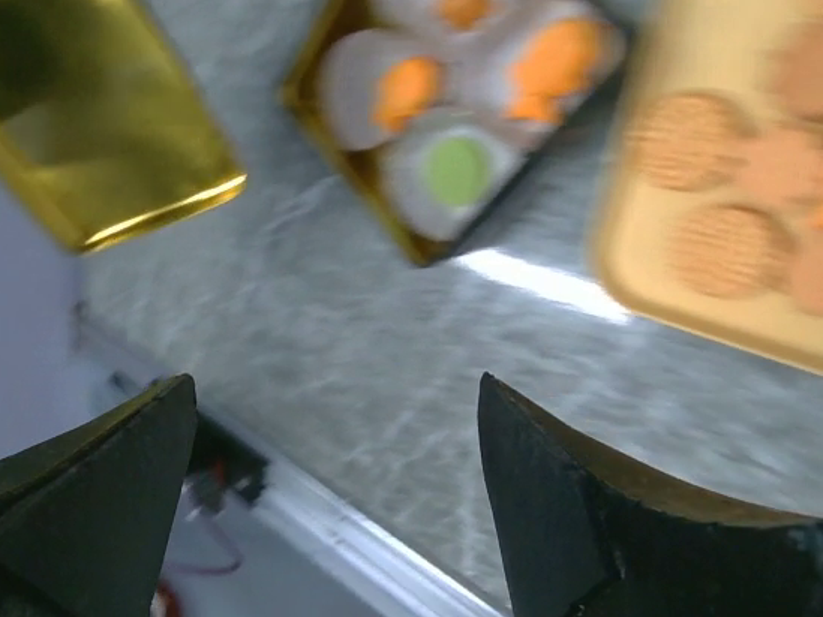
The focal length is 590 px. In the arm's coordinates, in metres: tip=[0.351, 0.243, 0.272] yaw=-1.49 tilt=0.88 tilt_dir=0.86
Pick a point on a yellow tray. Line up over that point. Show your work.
Yellow tray: at (92, 122)
Going straight down, the gripper lands at: (636, 249)
Error right in the image ≈ -0.283 m
Error up in the image ≈ 0.071 m
Image right, in the arm's axes = (cos(yaw), sin(yaw)) = (cos(-1.49), sin(-1.49)) = (0.081, -0.997)
Image up, in the arm's axes = (-sin(yaw), cos(yaw)) = (0.997, 0.081)
Move = error right × image right + error up × image up = -0.283 × (0.081, -0.997) + 0.071 × (0.997, 0.081) = (0.048, 0.288) m
Goal = tip + move = (0.351, 0.243) + (0.048, 0.288) = (0.399, 0.531) m
Distance to move = √(0.048² + 0.288²) = 0.292 m
Lined up before the move (within 0.02 m)? 0.292 ≥ 0.02, so no
